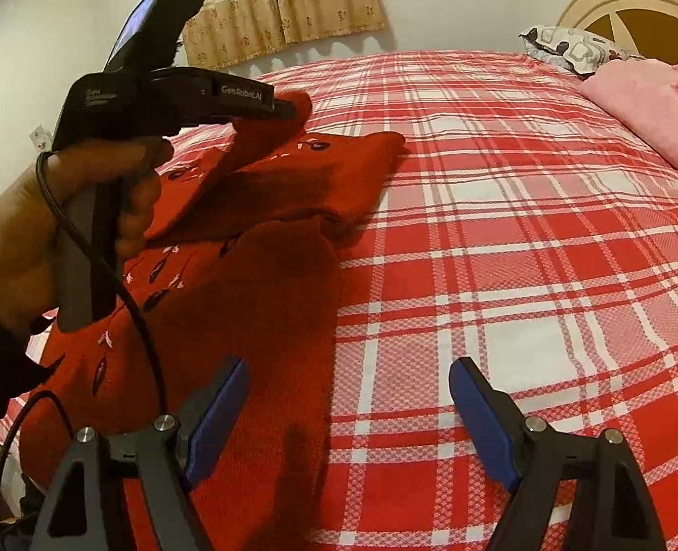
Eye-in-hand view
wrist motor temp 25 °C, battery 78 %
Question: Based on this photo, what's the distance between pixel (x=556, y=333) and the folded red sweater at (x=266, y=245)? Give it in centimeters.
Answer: Approximately 17.9 cm

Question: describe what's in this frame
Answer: A red knitted garment lies partly folded on a bed with a red and white plaid cover, while a hand holds a black gripper device over it on the left.

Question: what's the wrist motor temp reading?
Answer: The wrist motor temperature is 25 °C.

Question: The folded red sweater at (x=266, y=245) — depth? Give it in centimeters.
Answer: Approximately 19.7 cm

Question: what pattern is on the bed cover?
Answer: red and white plaid

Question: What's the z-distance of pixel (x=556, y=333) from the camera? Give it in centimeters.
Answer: Approximately 11.9 cm

